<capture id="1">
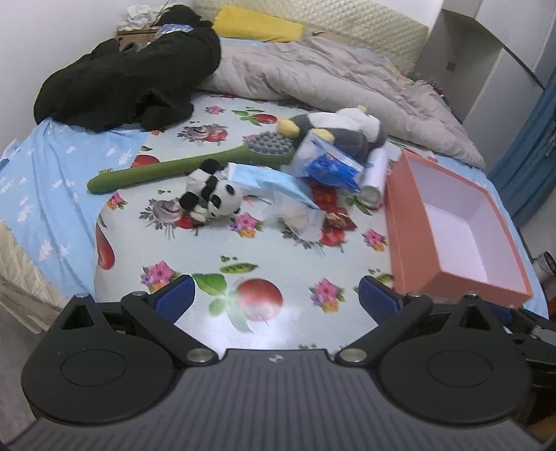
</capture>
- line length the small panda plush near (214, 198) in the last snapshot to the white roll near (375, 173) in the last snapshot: 36 centimetres
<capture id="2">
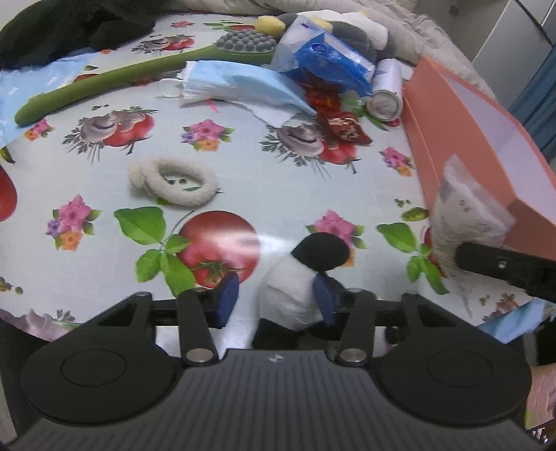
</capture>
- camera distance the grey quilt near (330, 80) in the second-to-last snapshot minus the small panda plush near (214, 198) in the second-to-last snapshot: 37 centimetres
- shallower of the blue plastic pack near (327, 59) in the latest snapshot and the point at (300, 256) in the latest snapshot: The point at (300, 256) in the latest snapshot
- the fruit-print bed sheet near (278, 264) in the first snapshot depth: 41 centimetres
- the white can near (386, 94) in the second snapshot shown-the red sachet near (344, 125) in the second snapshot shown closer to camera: The red sachet
